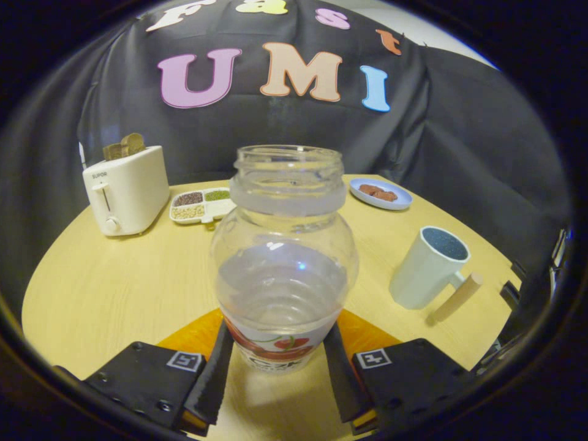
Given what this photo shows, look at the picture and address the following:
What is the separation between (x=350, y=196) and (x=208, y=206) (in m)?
0.379

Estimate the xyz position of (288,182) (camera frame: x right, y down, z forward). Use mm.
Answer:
(-2, -15, 67)

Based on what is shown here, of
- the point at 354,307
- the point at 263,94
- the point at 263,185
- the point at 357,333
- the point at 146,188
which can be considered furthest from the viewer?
the point at 263,94

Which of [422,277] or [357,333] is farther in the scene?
[422,277]

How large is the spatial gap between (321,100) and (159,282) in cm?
83.4

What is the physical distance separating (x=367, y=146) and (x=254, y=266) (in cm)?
92.7

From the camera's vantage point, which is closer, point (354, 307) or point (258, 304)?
point (258, 304)

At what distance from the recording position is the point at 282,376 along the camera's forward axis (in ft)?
0.434

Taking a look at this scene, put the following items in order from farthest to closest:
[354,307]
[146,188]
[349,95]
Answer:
[349,95], [146,188], [354,307]

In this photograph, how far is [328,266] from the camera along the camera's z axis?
0.245 ft

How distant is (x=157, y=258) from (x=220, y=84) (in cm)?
66.1

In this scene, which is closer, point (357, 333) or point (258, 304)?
point (258, 304)

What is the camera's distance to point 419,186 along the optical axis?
39.56 inches

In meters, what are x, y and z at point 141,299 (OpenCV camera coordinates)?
(-0.193, 0.114, 0.180)

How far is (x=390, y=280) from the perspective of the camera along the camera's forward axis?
274 millimetres

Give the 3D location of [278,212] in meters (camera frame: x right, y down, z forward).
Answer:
(-0.005, -0.003, 0.068)

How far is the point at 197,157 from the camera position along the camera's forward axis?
62.9 centimetres

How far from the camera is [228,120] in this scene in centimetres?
59.6

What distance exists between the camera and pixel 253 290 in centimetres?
7.2

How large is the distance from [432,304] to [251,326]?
0.288 meters

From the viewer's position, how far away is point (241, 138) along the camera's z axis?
0.651 m

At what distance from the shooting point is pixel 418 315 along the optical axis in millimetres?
209

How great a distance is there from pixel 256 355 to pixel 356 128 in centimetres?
92.2
